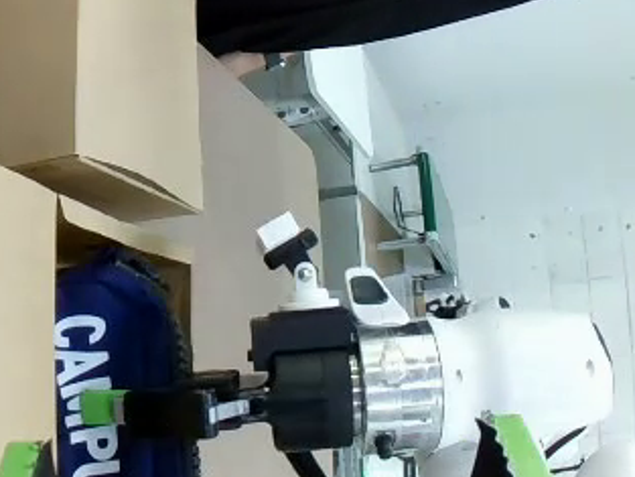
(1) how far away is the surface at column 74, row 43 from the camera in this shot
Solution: That's 41.7 cm.
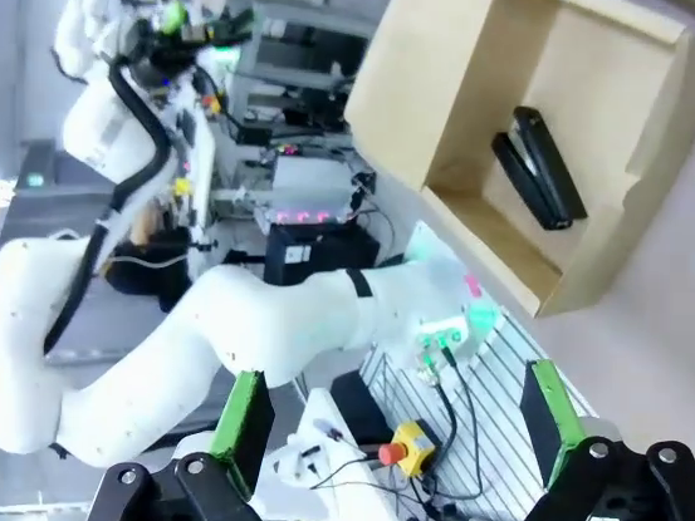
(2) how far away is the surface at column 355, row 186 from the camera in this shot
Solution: That's 231.6 cm.
